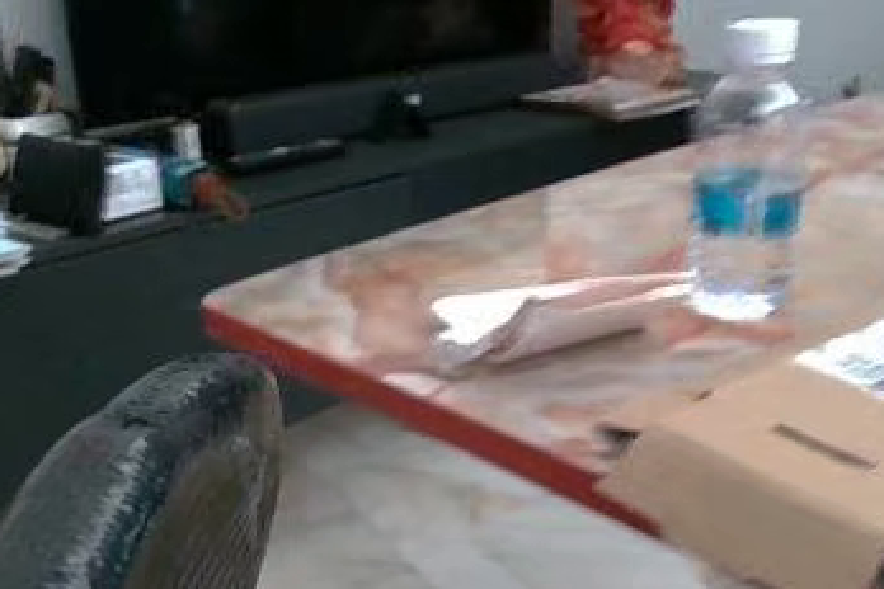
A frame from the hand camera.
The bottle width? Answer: 4.9 cm
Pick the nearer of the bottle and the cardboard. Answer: the cardboard
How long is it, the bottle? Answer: 13.9 cm
